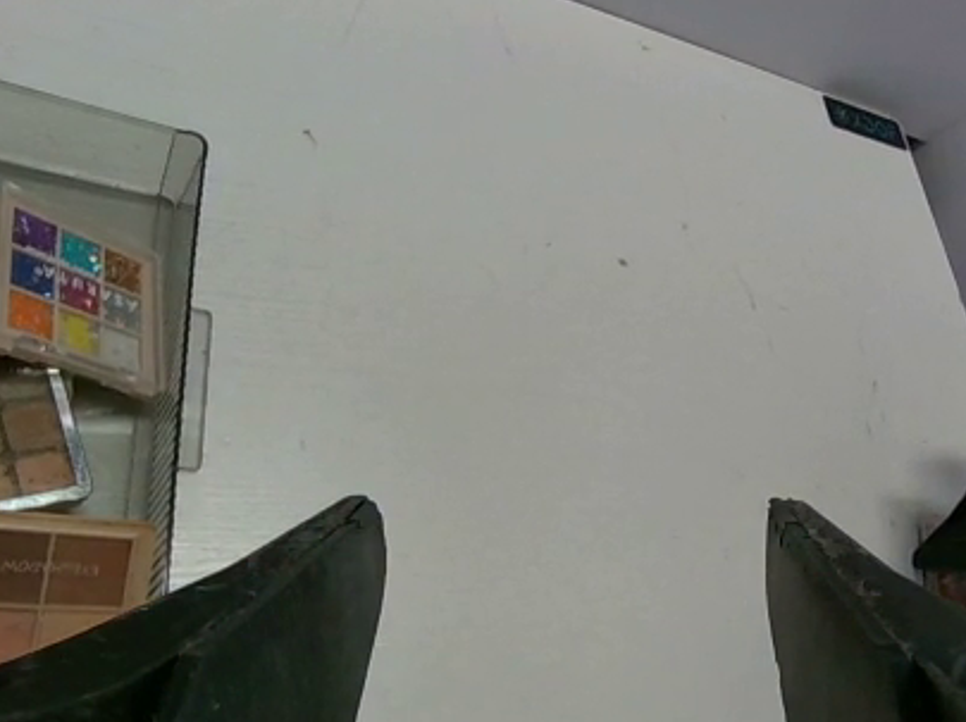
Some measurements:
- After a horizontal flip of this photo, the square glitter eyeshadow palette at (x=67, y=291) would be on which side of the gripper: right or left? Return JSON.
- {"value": "right"}
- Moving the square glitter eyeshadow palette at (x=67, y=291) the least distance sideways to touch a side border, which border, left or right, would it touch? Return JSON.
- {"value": "left"}
